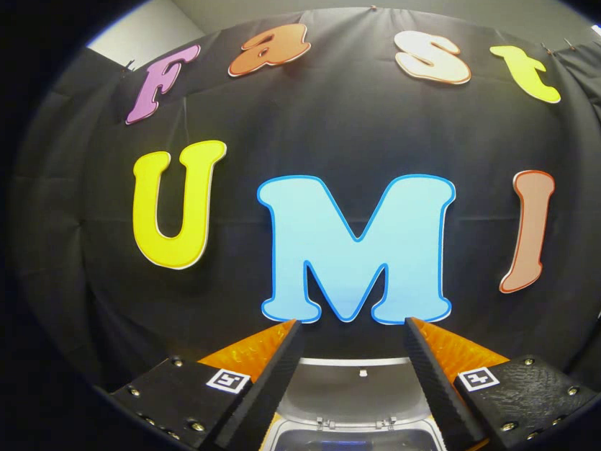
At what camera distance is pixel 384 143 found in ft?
1.14

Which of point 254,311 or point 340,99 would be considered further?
point 254,311

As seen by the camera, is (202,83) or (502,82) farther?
(202,83)

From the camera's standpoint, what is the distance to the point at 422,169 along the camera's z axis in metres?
0.33

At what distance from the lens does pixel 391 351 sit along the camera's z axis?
0.37m

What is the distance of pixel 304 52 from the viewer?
1.266 feet

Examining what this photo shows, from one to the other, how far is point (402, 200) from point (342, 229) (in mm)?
110

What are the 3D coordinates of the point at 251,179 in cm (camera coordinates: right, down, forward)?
(-9.2, -9.2, 40.5)

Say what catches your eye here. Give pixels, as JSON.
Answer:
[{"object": "lid", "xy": [350, 389]}]

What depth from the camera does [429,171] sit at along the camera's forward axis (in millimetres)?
328

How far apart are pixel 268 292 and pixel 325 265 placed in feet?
0.42

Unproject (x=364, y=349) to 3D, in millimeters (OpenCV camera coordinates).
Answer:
(111, 279, 379)

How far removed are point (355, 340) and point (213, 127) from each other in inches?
22.19

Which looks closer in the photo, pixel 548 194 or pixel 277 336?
pixel 277 336

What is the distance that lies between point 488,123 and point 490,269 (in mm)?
332

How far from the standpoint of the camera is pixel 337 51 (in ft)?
1.20

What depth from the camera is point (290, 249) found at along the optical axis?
1.243 ft

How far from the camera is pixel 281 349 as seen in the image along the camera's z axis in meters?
0.11
